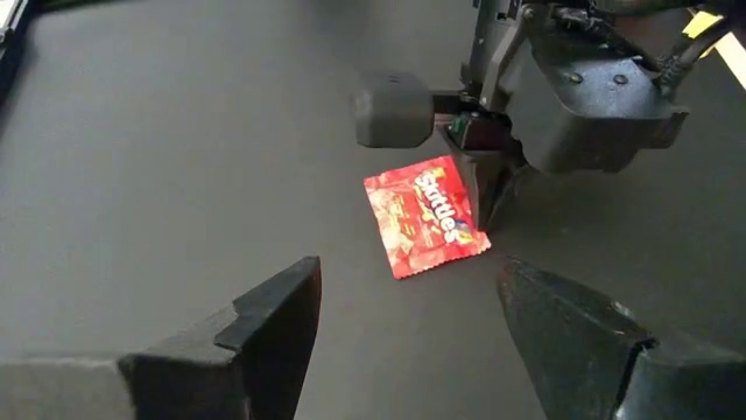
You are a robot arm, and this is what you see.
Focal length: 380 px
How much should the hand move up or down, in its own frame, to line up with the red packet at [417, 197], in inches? down 1.2
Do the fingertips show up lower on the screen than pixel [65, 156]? yes
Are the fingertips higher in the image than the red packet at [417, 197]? no
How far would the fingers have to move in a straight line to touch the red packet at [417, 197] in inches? 7.2
